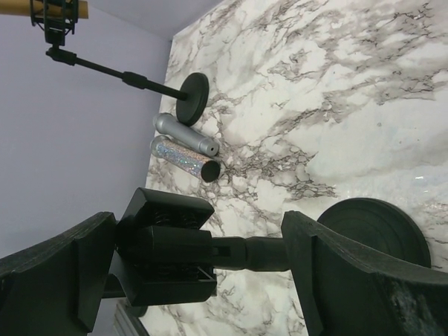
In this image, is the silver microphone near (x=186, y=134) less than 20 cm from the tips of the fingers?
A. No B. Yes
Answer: A.
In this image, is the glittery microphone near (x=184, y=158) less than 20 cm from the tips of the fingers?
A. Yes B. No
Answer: B.
